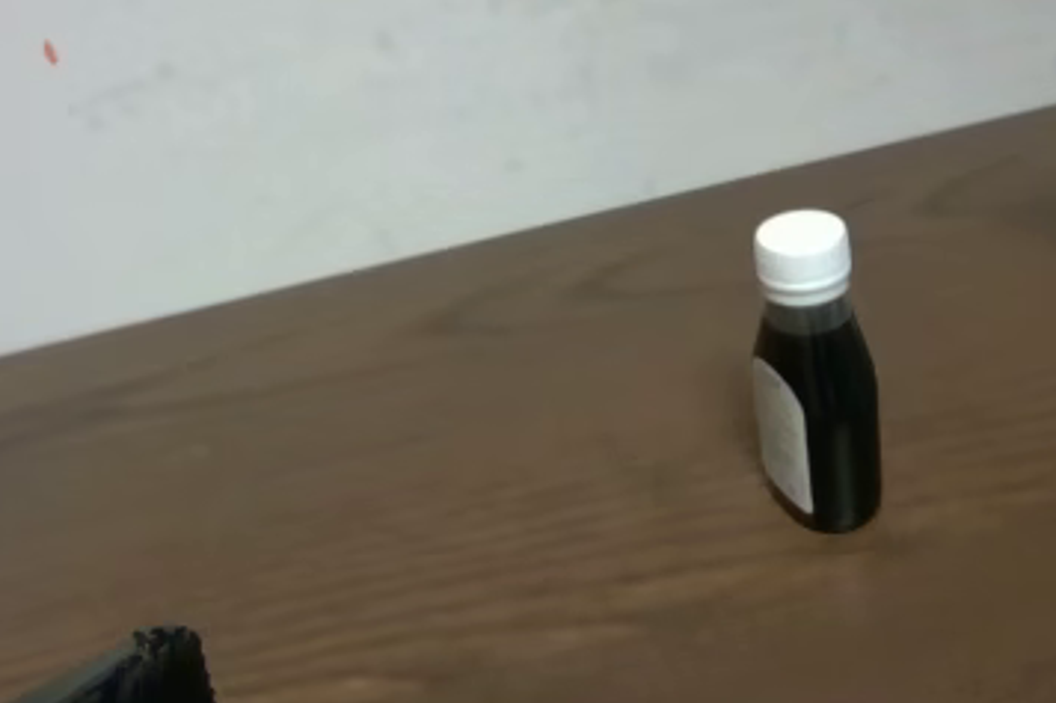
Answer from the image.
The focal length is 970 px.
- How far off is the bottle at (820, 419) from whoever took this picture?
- About 0.32 meters
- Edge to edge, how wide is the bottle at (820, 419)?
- About 0.04 meters
